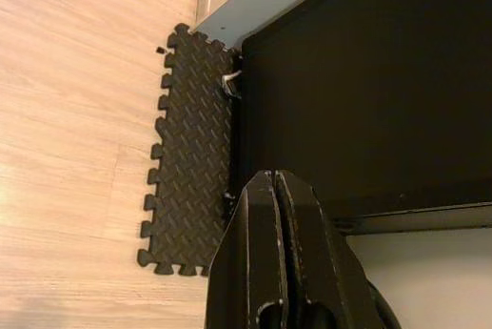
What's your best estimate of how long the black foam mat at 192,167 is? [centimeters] 56.4 centimeters, roughly.
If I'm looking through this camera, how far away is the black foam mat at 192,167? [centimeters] The camera is 85.5 centimeters from the black foam mat at 192,167.
